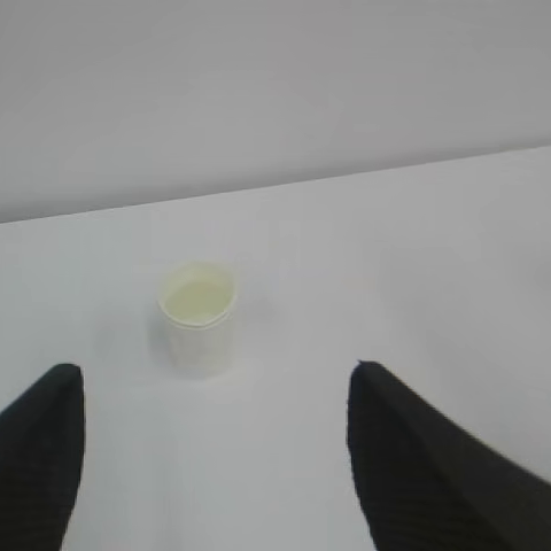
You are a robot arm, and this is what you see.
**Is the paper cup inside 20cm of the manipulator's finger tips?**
No

